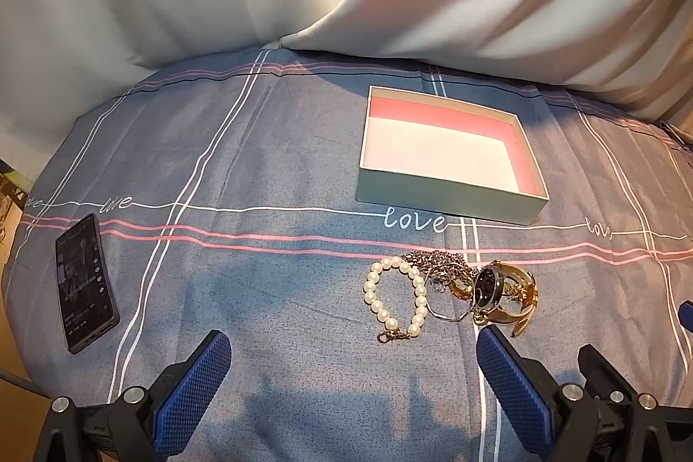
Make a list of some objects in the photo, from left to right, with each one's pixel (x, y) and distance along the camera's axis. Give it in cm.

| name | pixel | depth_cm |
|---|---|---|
| white pearl bracelet | [391, 331] | 23.1 |
| open cardboard box | [429, 152] | 35.8 |

